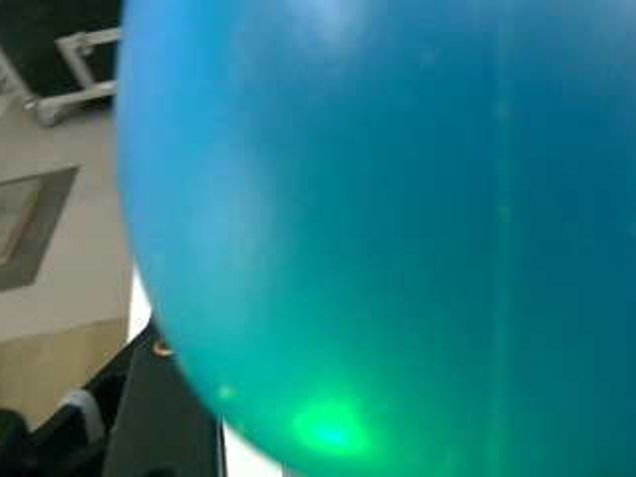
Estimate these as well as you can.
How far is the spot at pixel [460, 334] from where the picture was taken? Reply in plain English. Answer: The depth of the spot at pixel [460, 334] is 50 mm.
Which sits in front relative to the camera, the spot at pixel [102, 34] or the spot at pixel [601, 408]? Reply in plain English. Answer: Checking the spot at pixel [102, 34] against the spot at pixel [601, 408], the one with less depth is the spot at pixel [601, 408].
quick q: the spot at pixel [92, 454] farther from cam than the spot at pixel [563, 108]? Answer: Yes
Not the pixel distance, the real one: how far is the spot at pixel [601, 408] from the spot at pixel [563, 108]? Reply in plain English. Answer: The distance of the spot at pixel [601, 408] from the spot at pixel [563, 108] is about 37 mm.
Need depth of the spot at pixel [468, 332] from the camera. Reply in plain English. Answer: From the viewpoint of this photo, the spot at pixel [468, 332] is 49 mm away.
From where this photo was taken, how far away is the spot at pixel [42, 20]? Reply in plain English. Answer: The spot at pixel [42, 20] is at a depth of 1722 mm.
